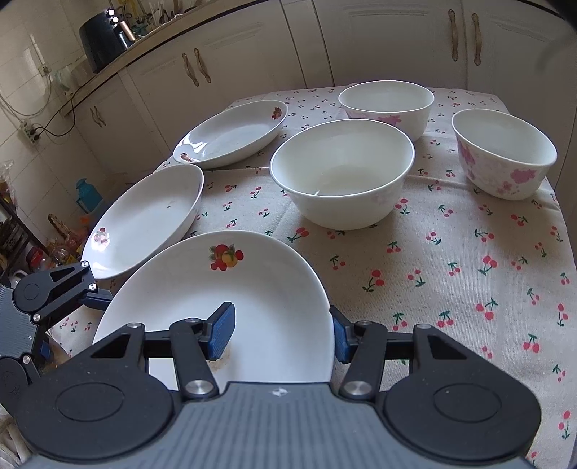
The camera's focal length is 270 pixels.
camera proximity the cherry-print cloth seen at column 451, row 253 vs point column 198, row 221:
The cherry-print cloth seen at column 451, row 253.
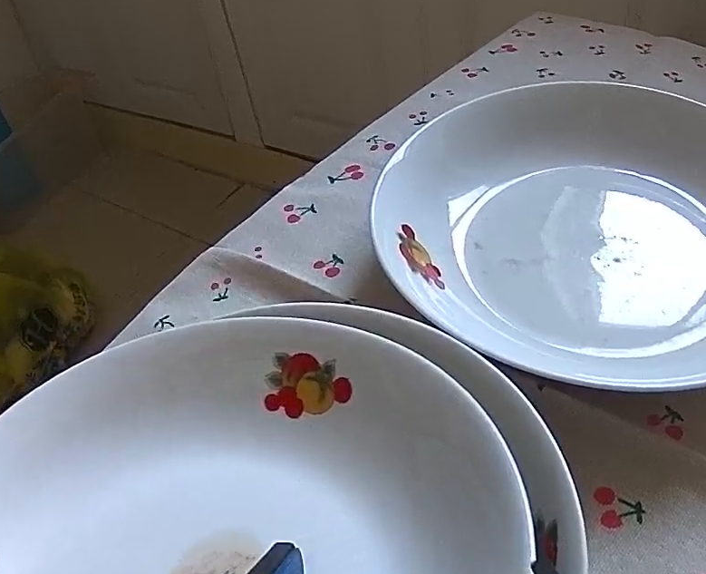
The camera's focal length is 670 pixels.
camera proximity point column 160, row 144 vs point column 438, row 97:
Point column 438, row 97.
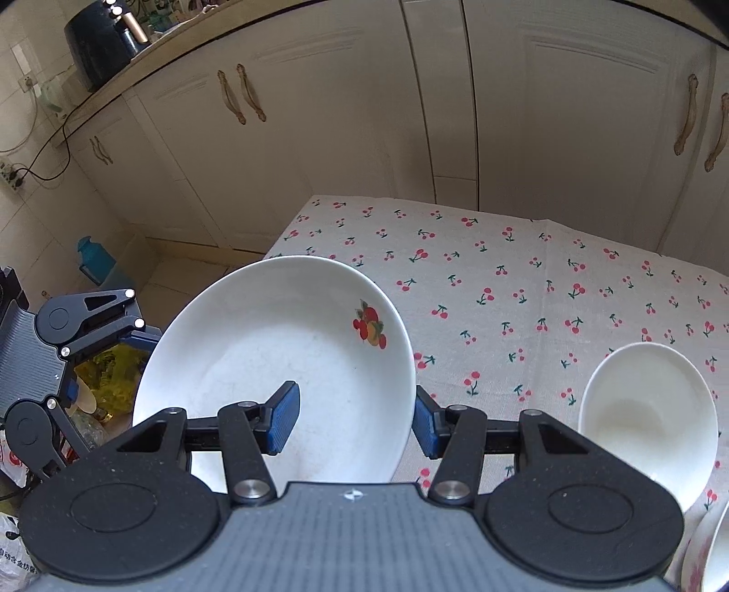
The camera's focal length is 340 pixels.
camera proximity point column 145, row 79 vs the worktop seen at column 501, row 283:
The worktop seen at column 501, row 283.
